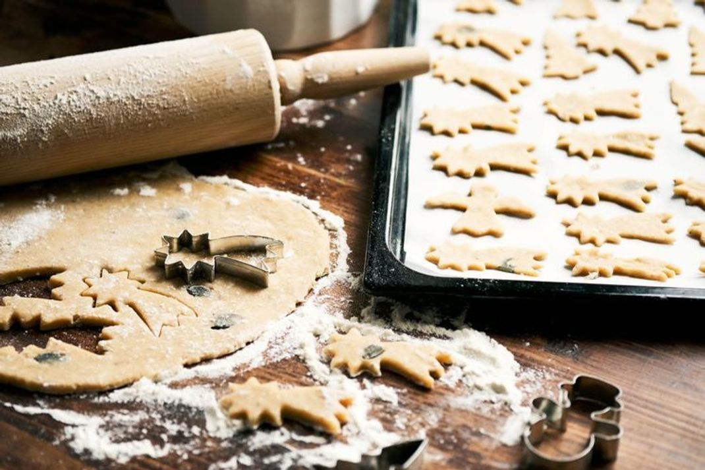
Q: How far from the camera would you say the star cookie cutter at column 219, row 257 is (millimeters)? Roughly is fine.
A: 742 mm.
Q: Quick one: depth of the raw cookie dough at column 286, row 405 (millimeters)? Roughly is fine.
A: It's 667 mm away.
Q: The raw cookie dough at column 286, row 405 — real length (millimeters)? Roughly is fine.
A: Around 60 mm, longest side.
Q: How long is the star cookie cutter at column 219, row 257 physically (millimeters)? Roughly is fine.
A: 66 mm or so.
